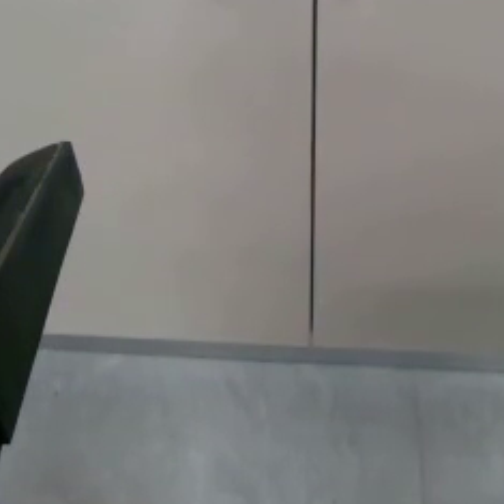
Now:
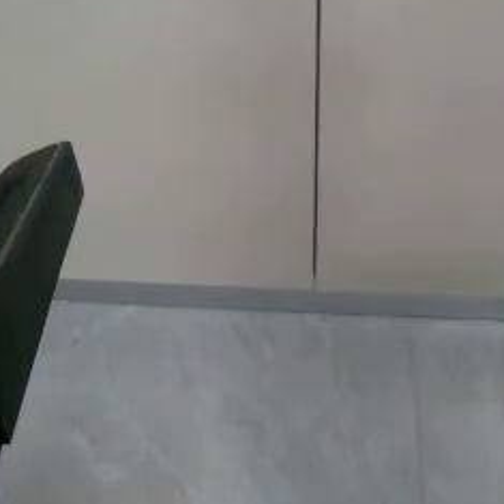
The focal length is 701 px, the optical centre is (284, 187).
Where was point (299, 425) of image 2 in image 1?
[295, 491]
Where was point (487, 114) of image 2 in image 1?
[502, 173]
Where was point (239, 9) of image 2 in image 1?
[224, 62]
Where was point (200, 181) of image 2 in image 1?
[185, 238]
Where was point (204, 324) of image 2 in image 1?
[194, 376]
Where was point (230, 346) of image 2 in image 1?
[222, 400]
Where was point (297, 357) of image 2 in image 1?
[293, 413]
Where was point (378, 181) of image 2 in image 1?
[381, 239]
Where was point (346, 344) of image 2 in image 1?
[346, 399]
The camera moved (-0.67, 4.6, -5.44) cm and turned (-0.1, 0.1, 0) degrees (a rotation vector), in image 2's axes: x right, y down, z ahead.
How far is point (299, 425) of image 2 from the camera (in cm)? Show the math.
Same point in image 1: (295, 491)
Lens distortion: small
With the camera's turn undone = (295, 491) rotated by (0.1, -0.1, 0) degrees = (294, 490)
Shift in y = 490 - 425 = 65 px
Pixels from centre = 490 - 187 = 303 px
Depth = (focal length * move down - pixels from centre * move ahead) / shift = (701 * 4.6 - 303 * (-5.44)) / 65 = (3224.6 - (-1648.32)) / 65 = 4872.92 / 65 = 75.0 cm
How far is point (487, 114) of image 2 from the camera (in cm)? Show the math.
Same point in image 1: (502, 173)
Lens distortion: small
With the camera's turn undone = (502, 173) rotated by (0.1, -0.1, 0) degrees = (501, 172)
Shift in y = 172 - 114 = 58 px
Pixels from centre = 172 - 187 = -15 px
Depth = (focal length * move down - pixels from centre * move ahead) / shift = (701 * 4.6 - (-15) * (-5.44)) / 58 = (3224.6 - 81.6) / 58 = 3143 / 58 = 54.2 cm
